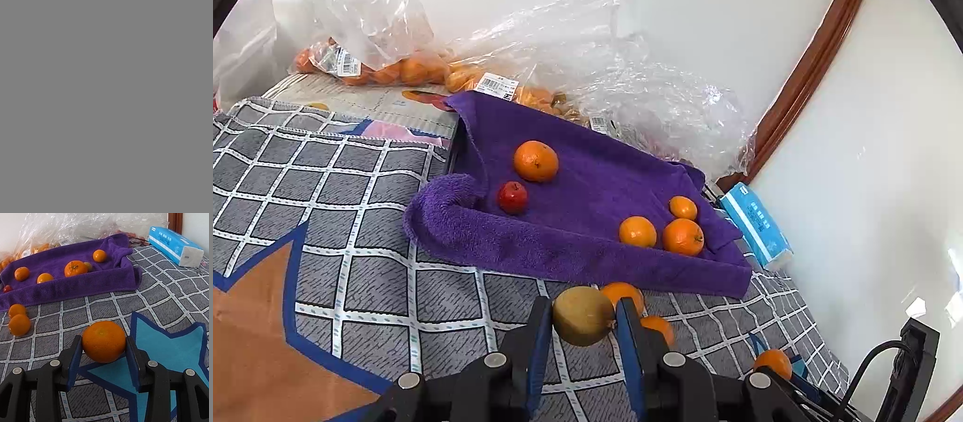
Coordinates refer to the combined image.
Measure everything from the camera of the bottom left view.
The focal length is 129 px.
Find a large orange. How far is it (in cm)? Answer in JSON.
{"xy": [104, 341], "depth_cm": 10.0}
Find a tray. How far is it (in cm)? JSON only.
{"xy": [68, 289], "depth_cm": 19.9}
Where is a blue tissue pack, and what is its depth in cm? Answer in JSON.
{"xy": [174, 246], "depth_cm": 24.2}
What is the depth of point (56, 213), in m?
0.356
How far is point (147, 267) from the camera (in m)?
0.264
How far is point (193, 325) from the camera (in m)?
0.130
